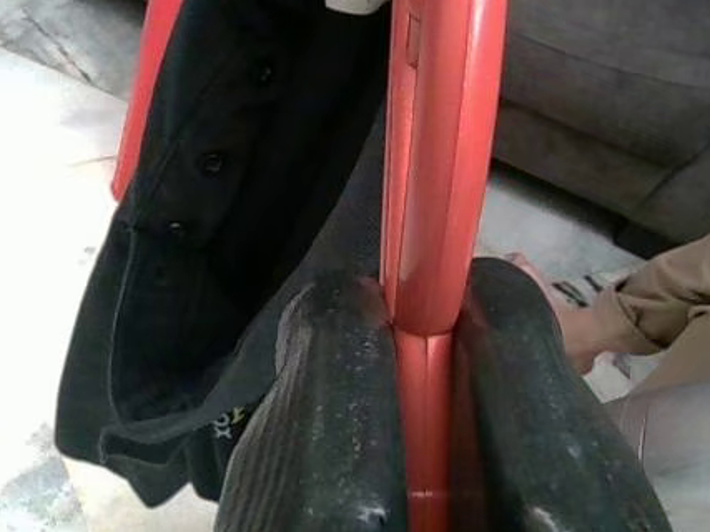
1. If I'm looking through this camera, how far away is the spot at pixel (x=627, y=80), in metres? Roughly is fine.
1.02 m
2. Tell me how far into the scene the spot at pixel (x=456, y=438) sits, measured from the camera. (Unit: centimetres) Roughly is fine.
7 cm
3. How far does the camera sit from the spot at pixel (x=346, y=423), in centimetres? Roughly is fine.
6 cm
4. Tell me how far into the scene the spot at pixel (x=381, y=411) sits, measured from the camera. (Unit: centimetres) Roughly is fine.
6 cm
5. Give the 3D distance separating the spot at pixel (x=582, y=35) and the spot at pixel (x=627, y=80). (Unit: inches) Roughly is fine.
4 in
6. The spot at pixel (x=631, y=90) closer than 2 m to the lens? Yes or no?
yes
